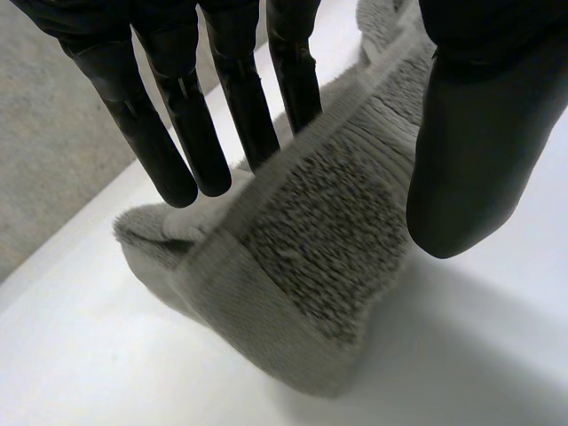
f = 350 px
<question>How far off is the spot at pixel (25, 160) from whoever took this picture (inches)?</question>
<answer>Maybe 21.4 in.</answer>
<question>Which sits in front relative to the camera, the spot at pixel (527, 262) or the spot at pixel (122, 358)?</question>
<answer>The spot at pixel (527, 262) is in front.</answer>
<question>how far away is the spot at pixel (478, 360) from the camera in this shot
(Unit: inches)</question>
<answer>5.2 in or so.</answer>
